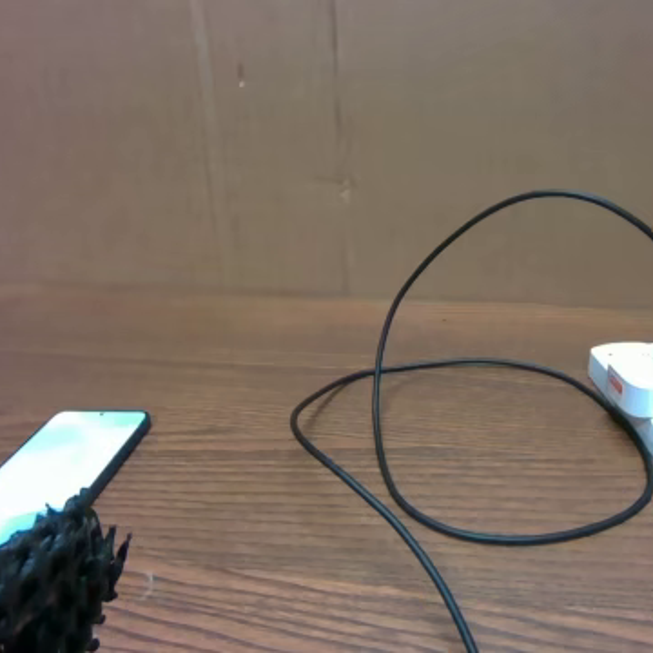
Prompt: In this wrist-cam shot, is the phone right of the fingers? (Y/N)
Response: N

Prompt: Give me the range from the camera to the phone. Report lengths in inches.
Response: 15.9 inches

